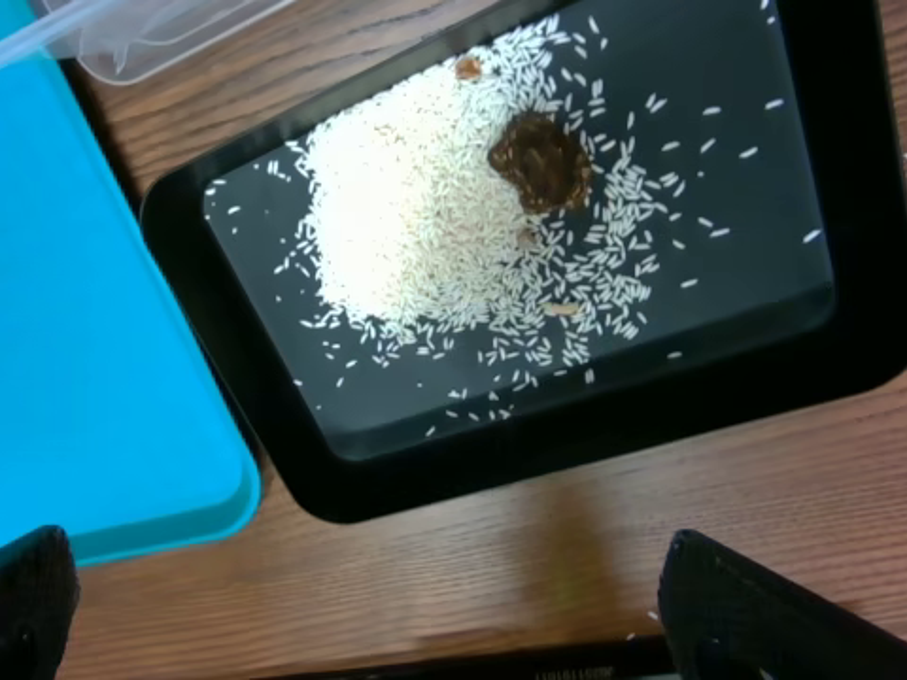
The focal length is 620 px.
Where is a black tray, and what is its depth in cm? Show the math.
Location: (796, 337)
Edge pixels: (193, 324), (895, 142)
Span in the image = √((895 - 193)² + (324 - 142)²) = 725 px
Actual span ≈ 28.4 cm
Depth = focal length × actual span / span in the image = 620 × 28.4 / 725 = 24.3 cm
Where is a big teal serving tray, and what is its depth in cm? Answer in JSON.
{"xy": [2, 339], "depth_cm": 34.6}
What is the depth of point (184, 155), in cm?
28.8
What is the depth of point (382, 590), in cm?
37.4
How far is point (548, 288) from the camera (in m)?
0.278
